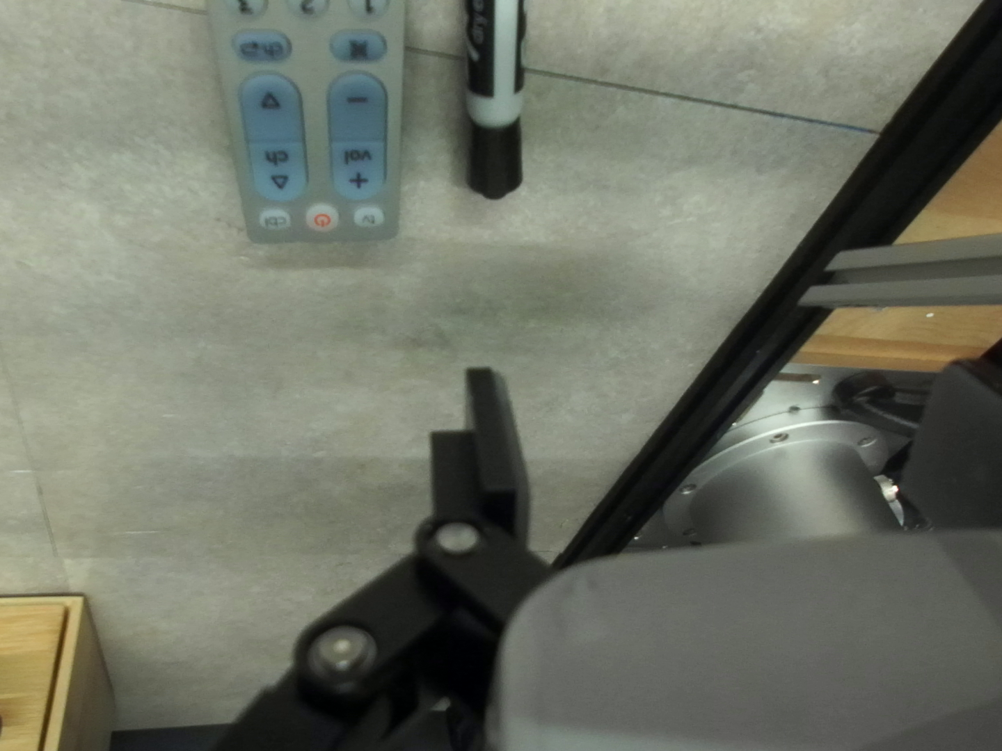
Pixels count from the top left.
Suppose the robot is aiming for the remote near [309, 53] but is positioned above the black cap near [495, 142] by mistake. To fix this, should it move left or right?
left
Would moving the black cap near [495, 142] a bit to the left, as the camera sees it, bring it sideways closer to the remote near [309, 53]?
yes
